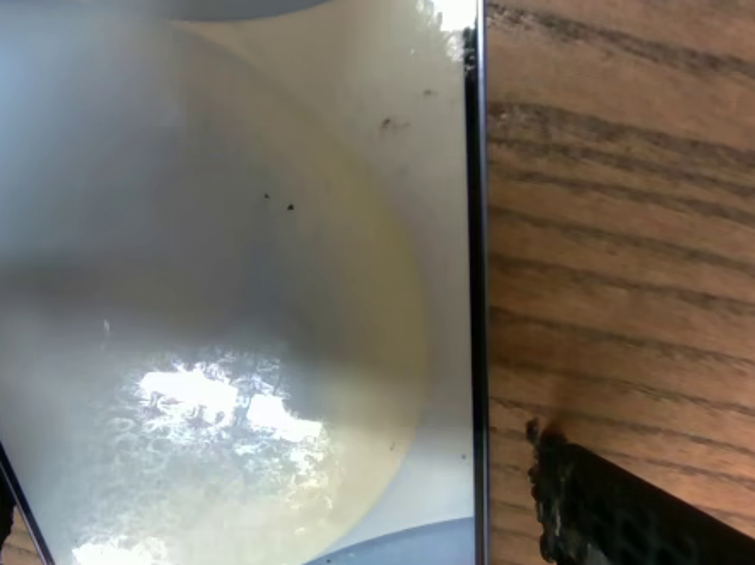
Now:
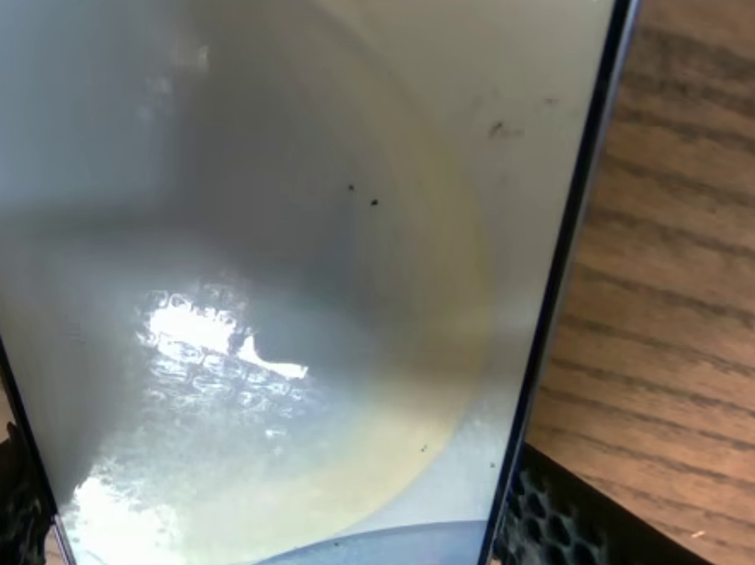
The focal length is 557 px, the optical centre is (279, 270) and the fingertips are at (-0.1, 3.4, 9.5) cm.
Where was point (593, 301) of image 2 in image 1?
[523, 342]
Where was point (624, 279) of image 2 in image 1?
[546, 319]
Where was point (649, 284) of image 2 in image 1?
[570, 322]
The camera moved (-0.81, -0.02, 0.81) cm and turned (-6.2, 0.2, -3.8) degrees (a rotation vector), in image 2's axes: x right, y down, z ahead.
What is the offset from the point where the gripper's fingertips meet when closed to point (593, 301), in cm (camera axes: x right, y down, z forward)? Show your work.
In image 1: (523, 342)
Lens distortion: small
Without the rotation = (523, 342) rotated by (6.2, -0.2, 3.8) degrees = (515, 297)
Parallax in x = 515 - 593 = -78 px
Pixels from centre = 515 - 279 = 236 px
Depth = (focal length * move right - pixels from centre * move ahead) / parallax = (557 * (-0.81) - 236 * 0.81) / (-78) = (-451.17 - 191.16) / (-78) = -642.33 / (-78) = 8.2 cm
Right of the camera = (x - centre x) * depth / focal length = (593 - 279) * 8.2 / 557 = 4.6 cm
Down from the camera = (y - centre y) * depth / focal length = (301 - 270) * 8.2 / 557 = 0.5 cm
Offset = (right, down, depth) - fingertips = (4.6, 0.5, 8.2) - (-0.1, 3.4, 9.5) = (4.7, -2.9, -1.3) cm
Between the fingers? no
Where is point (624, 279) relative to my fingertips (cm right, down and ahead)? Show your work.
In image 1: (546, 319)
Lens distortion: small
Without the rotation = (546, 319) rotated by (6.2, -0.2, 3.8) degrees = (540, 276)
Parallax in x = 540 - 624 = -84 px
Pixels from centre = 540 - 279 = 261 px
Depth = (focal length * move right - pixels from centre * move ahead) / parallax = (557 * (-0.81) - 261 * 0.81) / (-84) = (-451.17 - 211.41) / (-84) = -662.58 / (-84) = 7.9 cm
Right of the camera = (x - centre x) * depth / focal length = (624 - 279) * 7.9 / 557 = 4.9 cm
Down from the camera = (y - centre y) * depth / focal length = (279 - 270) * 7.9 / 557 = 0.1 cm
Offset = (right, down, depth) - fingertips = (4.9, 0.1, 7.9) - (-0.1, 3.4, 9.5) = (5.0, -3.3, -1.6) cm
Between the fingers? no
